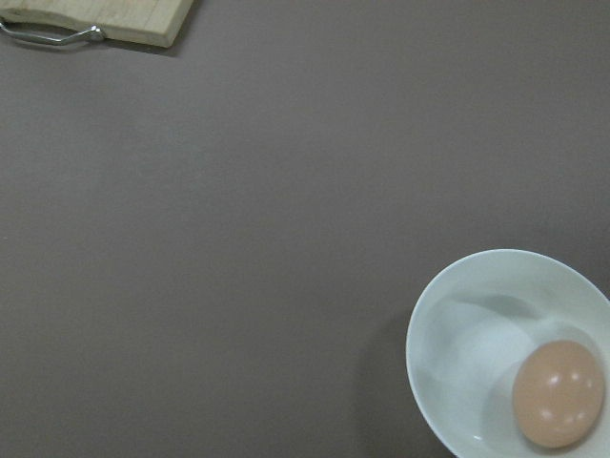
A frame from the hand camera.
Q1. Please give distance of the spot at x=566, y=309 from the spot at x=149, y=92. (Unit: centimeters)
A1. 34

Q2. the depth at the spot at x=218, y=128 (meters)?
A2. 0.35

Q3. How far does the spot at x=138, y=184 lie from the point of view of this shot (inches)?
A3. 13

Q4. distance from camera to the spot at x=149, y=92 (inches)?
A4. 14

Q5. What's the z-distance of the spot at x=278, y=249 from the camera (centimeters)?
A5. 31

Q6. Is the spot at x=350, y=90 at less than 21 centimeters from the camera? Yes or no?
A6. No.

